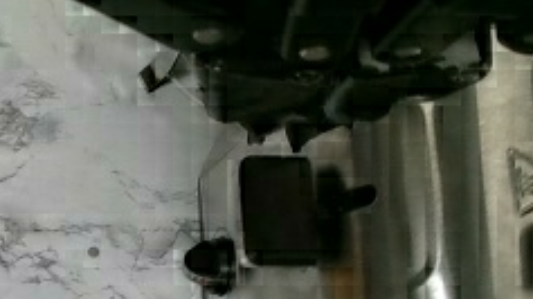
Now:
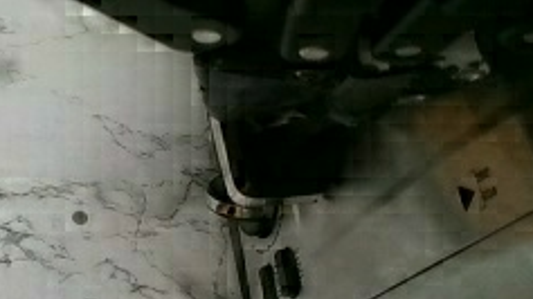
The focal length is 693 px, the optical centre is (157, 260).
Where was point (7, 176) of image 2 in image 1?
[44, 215]
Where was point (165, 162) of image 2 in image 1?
[162, 213]
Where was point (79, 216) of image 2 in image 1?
[93, 251]
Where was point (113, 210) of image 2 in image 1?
[118, 247]
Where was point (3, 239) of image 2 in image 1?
[36, 264]
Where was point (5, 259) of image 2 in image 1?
[36, 279]
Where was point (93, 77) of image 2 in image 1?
[116, 140]
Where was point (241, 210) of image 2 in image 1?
[204, 282]
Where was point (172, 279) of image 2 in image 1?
out of view
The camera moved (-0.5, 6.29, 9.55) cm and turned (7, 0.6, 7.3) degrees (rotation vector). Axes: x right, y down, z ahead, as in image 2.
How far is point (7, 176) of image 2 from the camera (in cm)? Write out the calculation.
Match in image 1: (44, 215)
Lens distortion: small
Corrected for the turn = (44, 215) rotated by (-7, -0.6, -7.3) degrees = (37, 315)
Parallax in y = 315 − 176 = 139 px
Pixels from centre = 315 − 260 = 55 px
Depth = (focal length × move down − pixels from centre × move ahead) / parallax = (693 × 6.29 − 55 × 9.55) / 139 = (4358.97 − 525.25) / 139 = 3833.72 / 139 = 27.6 cm
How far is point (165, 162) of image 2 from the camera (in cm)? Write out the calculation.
Match in image 1: (162, 213)
Lens distortion: small
Corrected for the turn = (162, 213) rotated by (-7, -0.6, -7.3) degrees = (154, 298)
Parallax in y = 298 − 162 = 136 px
Pixels from centre = 298 − 260 = 38 px
Depth = (focal length × move down − pixels from centre × move ahead) / parallax = (693 × 6.29 − 38 × 9.55) / 136 = (4358.97 − 362.9) / 136 = 3996.07 / 136 = 29.4 cm
